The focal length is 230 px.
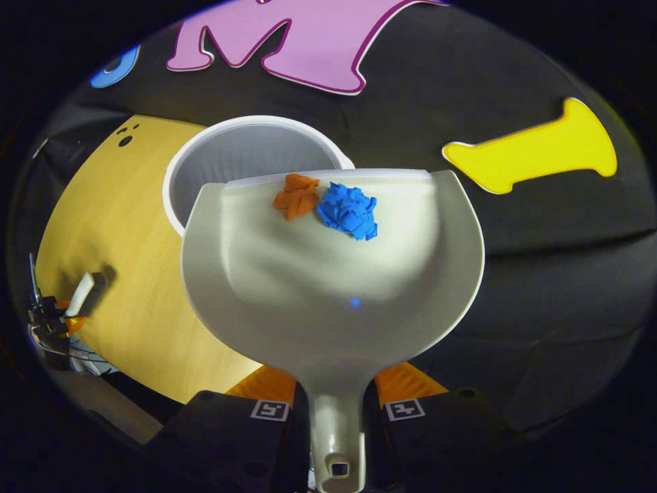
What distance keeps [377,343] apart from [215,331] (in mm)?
99

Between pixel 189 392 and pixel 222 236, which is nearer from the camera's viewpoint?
pixel 222 236

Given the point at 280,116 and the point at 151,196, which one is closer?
the point at 280,116

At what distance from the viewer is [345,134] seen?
1.129 ft

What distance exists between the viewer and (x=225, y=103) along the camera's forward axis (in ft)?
1.036

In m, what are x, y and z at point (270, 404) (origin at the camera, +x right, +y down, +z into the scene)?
(-0.024, 0.071, 0.064)

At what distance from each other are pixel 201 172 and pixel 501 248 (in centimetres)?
72.2

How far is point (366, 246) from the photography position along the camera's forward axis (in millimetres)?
165

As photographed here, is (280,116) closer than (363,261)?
No

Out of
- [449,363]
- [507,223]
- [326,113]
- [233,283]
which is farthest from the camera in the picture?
[449,363]

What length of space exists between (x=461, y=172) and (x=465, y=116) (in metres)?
0.140

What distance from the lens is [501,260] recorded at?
510 millimetres

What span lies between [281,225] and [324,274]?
2.23 inches

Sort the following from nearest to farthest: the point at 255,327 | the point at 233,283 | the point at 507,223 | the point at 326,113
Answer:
the point at 255,327 → the point at 233,283 → the point at 326,113 → the point at 507,223

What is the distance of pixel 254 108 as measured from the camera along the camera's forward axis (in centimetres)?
32.4

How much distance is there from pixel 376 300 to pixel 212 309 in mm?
114

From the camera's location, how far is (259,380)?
9.0 cm

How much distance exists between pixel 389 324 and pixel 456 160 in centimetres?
32.2

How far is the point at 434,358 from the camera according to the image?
0.647 meters

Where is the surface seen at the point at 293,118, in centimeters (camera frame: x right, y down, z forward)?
(-6.5, -26.6, 33.6)

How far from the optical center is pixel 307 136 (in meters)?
0.293

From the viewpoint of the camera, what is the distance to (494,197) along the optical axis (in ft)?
1.092

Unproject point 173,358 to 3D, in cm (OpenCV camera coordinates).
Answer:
(-33.3, 26.5, 31.8)
